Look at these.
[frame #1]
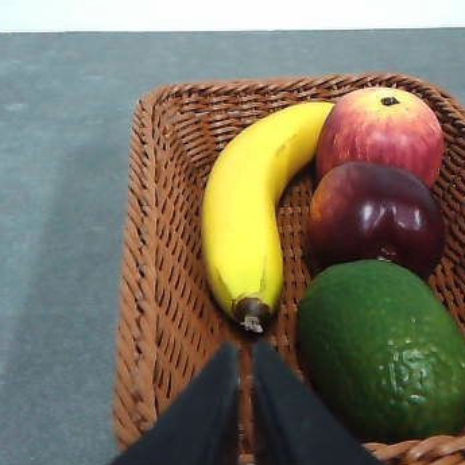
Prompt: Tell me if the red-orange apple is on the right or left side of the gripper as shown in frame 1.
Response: Right

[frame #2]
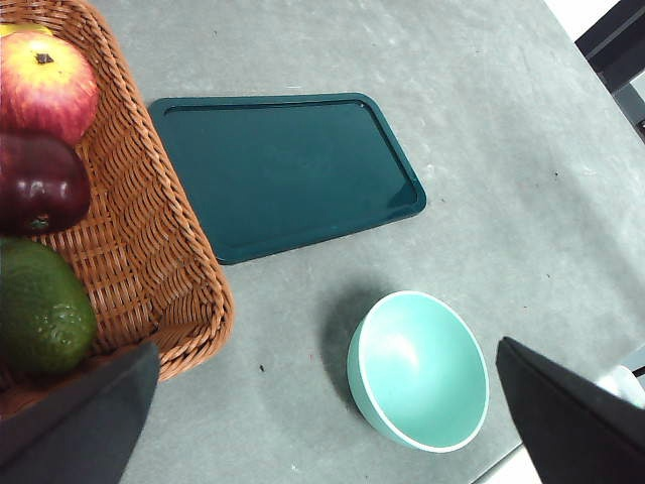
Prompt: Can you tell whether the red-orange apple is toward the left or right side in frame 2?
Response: Left

